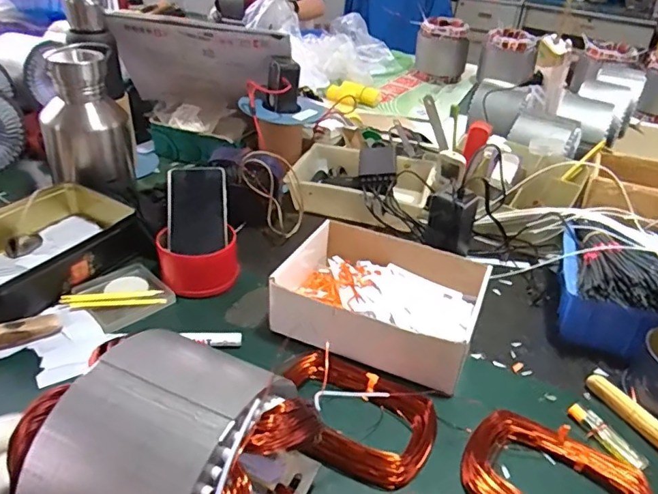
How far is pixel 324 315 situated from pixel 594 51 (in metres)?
1.344

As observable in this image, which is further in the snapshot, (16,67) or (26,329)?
(16,67)

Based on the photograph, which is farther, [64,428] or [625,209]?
[625,209]

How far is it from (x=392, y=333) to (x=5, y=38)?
3.665 ft

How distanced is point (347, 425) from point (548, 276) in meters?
0.432

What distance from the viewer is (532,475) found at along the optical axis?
51.3 centimetres

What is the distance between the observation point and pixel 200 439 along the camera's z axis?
292 mm

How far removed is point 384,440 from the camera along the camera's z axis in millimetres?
537

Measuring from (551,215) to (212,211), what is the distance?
514mm

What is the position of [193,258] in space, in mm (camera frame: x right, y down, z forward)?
(-176, 15, 683)

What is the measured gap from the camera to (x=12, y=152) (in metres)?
0.983

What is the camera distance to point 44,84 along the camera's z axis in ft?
3.707

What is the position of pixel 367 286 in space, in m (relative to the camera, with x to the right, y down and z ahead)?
(0.052, 0.054, 0.691)

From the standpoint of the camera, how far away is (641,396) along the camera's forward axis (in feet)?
1.844

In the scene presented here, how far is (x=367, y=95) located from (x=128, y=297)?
3.032 feet

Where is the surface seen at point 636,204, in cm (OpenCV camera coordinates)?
(46.5, -6.4, 74.5)

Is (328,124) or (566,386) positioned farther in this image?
(328,124)

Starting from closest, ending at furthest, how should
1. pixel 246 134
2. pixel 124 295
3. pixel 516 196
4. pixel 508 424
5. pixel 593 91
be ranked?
1. pixel 508 424
2. pixel 124 295
3. pixel 516 196
4. pixel 246 134
5. pixel 593 91

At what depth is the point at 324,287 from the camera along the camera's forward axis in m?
0.693

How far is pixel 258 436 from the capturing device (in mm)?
311

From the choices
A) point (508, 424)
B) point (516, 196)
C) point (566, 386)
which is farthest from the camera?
point (516, 196)

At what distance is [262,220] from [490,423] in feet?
1.649

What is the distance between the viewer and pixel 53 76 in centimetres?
76.4
